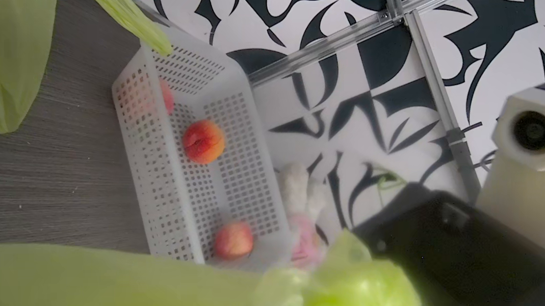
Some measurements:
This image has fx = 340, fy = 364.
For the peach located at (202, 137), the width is seven centimetres.
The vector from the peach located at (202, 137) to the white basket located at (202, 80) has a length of eleven centimetres.
